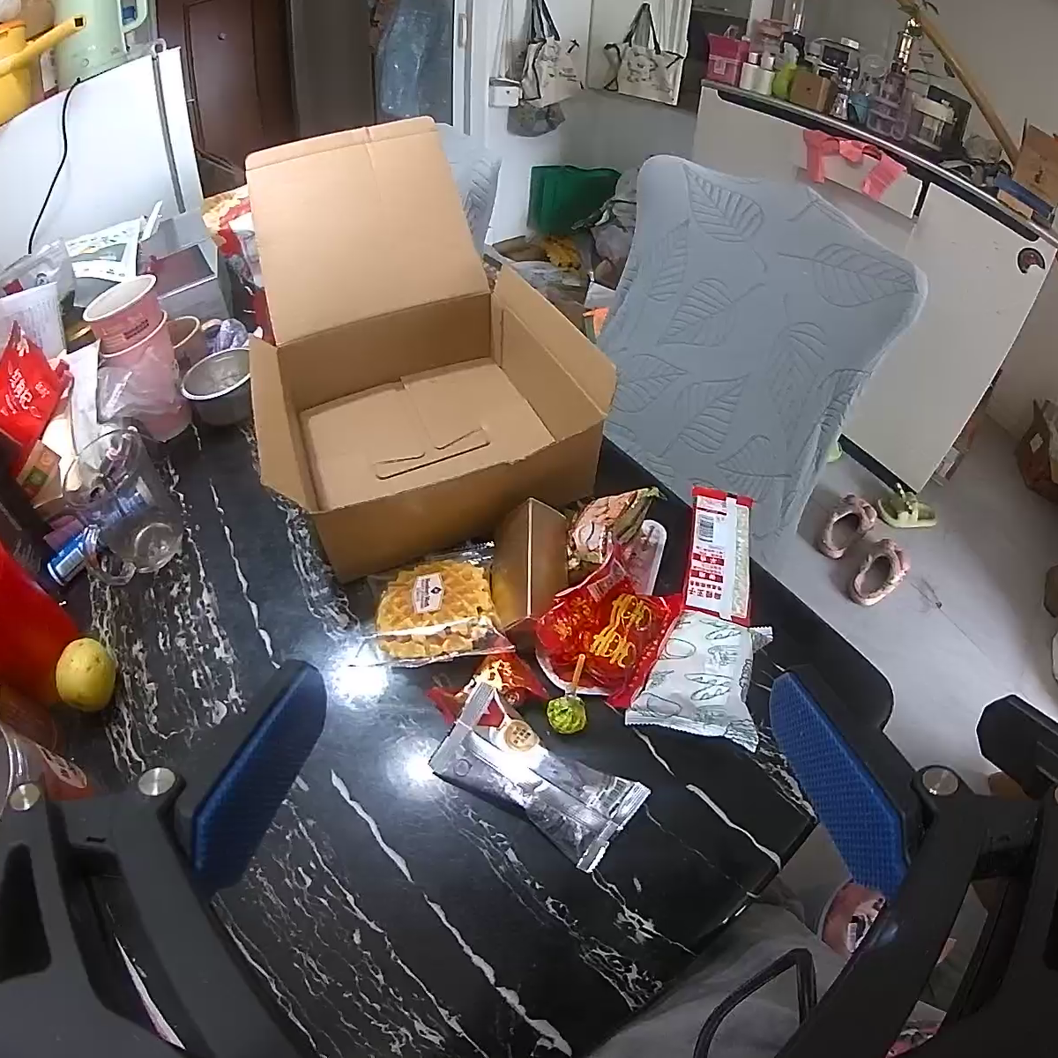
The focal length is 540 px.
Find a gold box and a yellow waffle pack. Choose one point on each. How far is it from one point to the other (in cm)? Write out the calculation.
Gold box: at (532, 569), depth ≈ 36.6 cm
Yellow waffle pack: at (435, 609), depth ≈ 35.7 cm
Gap across the image ≈ 7.1 cm
Depth gap = 36.6 - 35.7 = 0.9 cm
Total distance = √(gap across the image² + depth gap²) = √(7.1² + 0.9²) = 7.2 cm
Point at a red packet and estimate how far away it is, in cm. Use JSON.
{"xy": [601, 631], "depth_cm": 35.3}
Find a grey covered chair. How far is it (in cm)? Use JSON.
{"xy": [756, 336], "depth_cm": 67.6}
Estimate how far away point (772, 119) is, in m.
1.182
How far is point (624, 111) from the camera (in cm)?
182.0
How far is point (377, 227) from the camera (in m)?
0.501
